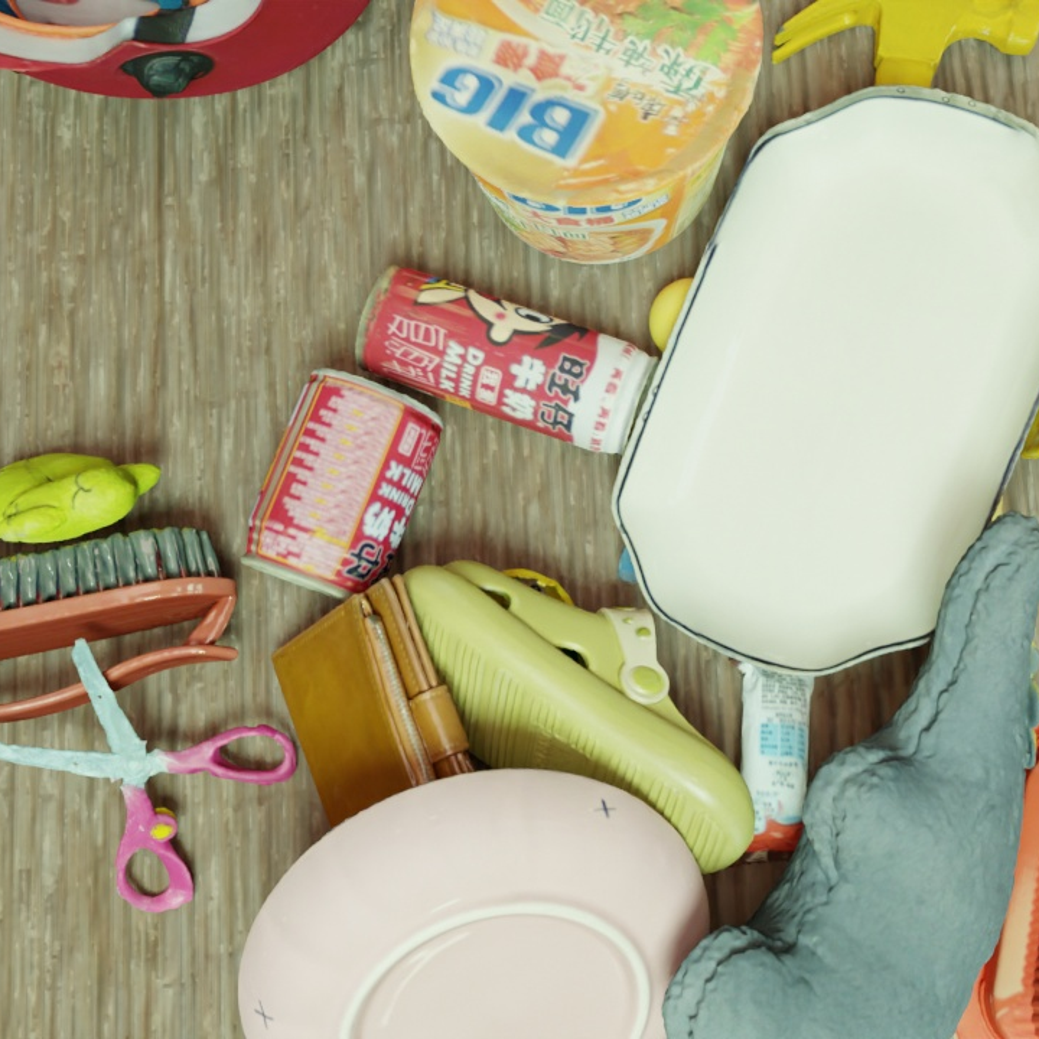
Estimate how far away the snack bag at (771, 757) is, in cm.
60.1
